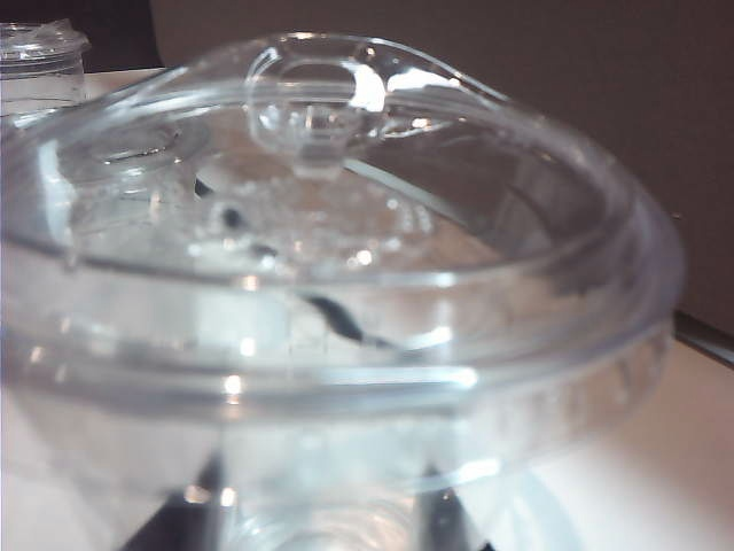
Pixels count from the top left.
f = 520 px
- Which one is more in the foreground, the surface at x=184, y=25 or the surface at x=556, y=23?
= surface at x=556, y=23
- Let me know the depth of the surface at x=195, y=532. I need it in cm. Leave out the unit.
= 8.0
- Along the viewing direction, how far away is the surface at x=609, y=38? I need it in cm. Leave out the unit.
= 25.3
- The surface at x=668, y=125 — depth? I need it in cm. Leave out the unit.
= 24.5
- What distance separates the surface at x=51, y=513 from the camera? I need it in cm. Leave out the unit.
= 18.2
